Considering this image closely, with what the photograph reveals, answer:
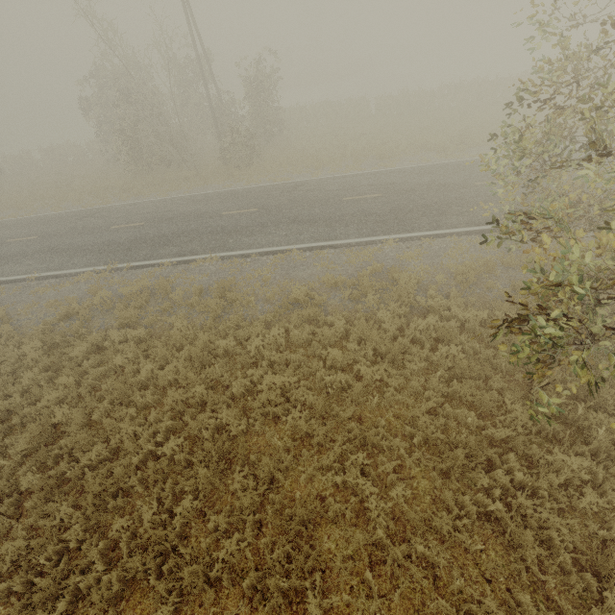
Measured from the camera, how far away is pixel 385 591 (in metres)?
4.68

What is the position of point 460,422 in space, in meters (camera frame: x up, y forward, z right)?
(-2.40, 6.43, 3.20)

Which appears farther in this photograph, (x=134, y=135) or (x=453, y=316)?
(x=134, y=135)

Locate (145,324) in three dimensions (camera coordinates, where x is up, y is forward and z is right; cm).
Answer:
(-54, 981, -517)

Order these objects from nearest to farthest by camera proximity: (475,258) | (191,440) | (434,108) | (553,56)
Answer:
(191,440) < (475,258) < (434,108) < (553,56)

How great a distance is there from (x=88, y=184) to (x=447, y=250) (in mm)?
23641

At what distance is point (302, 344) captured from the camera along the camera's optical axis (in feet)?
28.0

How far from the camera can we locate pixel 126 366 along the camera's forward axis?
28.5 ft

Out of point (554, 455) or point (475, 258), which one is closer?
point (554, 455)

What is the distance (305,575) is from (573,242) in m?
6.46

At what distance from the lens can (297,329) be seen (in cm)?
884

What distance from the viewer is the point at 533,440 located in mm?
5965

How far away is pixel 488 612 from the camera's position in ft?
14.3

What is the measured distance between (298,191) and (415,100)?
56.6 feet

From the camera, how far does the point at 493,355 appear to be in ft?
24.2

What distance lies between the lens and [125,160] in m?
21.5

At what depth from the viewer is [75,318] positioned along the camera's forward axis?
10.7 metres

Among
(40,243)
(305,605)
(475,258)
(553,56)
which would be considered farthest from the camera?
(553,56)

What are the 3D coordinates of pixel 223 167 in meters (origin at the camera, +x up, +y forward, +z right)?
(9.75, 21.44, -5.86)

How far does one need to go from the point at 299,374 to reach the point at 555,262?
18.5 feet

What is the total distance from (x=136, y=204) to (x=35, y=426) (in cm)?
1448

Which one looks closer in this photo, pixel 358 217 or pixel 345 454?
pixel 345 454
